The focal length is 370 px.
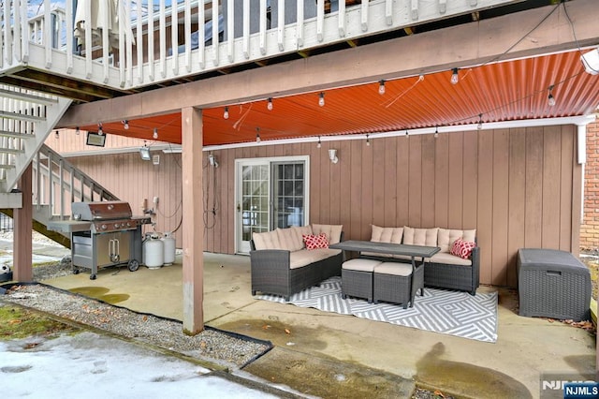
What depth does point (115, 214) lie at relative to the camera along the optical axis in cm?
620

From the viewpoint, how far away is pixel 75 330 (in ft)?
12.0

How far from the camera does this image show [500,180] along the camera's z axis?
5426 mm

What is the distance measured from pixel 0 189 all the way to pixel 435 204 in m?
6.36

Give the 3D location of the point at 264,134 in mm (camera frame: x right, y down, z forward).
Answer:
(-621, -1152, 6555)

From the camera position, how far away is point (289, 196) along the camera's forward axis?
729 cm

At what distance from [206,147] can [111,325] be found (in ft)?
16.6

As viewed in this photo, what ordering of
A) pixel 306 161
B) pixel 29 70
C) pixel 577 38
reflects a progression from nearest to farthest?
pixel 577 38
pixel 29 70
pixel 306 161

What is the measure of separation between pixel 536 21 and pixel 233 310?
3.86 metres

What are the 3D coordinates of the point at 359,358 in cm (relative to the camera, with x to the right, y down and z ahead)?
(50, 132, 309)

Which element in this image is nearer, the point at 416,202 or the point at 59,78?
the point at 59,78

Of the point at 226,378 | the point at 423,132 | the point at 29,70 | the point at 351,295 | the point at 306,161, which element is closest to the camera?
the point at 226,378

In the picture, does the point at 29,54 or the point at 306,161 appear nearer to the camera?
the point at 29,54

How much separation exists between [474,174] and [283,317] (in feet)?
11.8

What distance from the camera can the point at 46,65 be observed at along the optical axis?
3.23 m

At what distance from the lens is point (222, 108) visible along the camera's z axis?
435 cm

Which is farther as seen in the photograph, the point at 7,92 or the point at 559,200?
the point at 559,200

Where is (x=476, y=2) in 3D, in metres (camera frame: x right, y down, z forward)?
(1.00, -1.11, 2.09)

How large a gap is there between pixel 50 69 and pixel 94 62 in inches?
18.2

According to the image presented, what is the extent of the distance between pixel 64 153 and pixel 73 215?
18.7 feet

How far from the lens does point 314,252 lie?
18.2ft

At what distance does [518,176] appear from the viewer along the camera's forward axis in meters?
5.32

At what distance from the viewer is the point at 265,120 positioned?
5.11 meters
